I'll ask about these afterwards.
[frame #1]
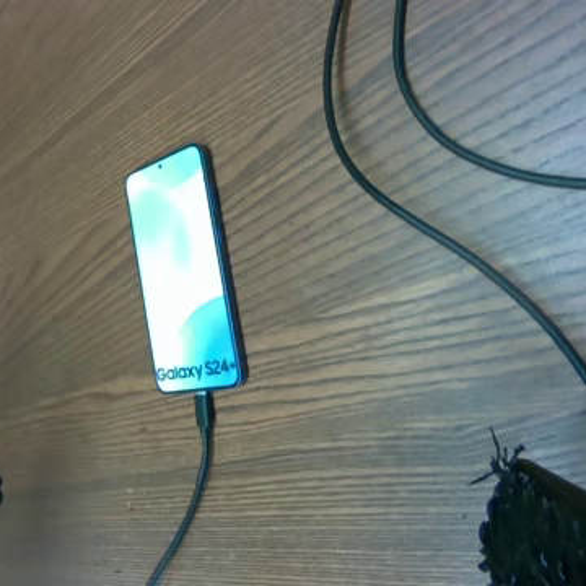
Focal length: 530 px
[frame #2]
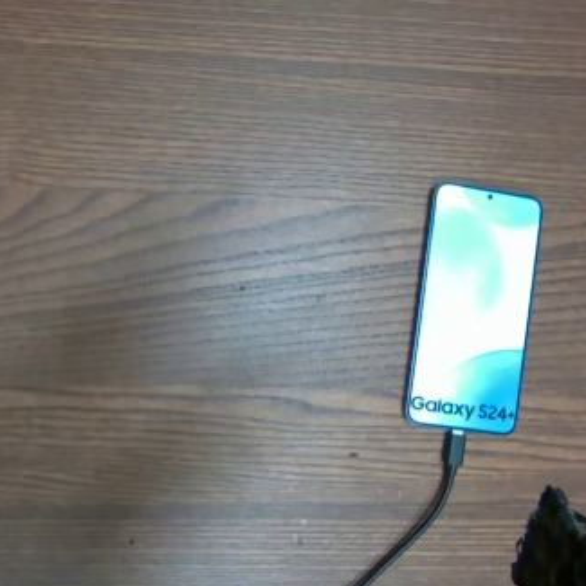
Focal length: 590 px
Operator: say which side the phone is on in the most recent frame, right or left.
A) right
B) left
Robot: A
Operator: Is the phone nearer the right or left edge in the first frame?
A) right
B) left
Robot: B
